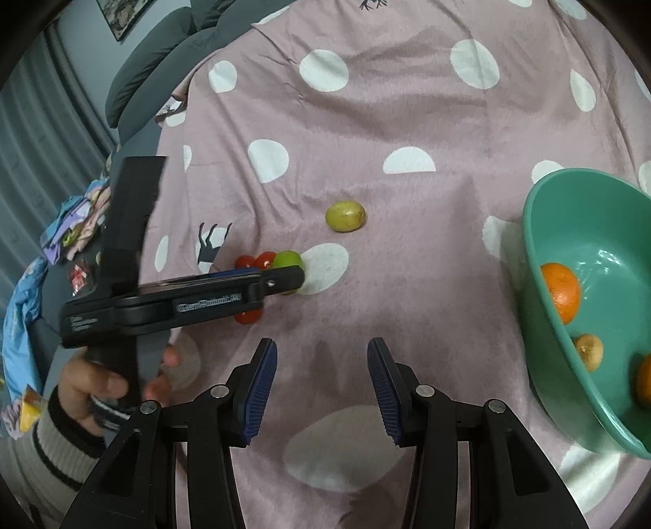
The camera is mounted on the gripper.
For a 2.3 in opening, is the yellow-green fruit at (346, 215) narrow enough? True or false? True.
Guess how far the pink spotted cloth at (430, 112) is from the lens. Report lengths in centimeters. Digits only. 24.8
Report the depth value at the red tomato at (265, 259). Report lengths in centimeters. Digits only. 26.8
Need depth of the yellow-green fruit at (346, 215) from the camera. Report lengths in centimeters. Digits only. 26.4
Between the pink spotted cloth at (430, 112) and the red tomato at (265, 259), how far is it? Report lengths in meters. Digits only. 0.277
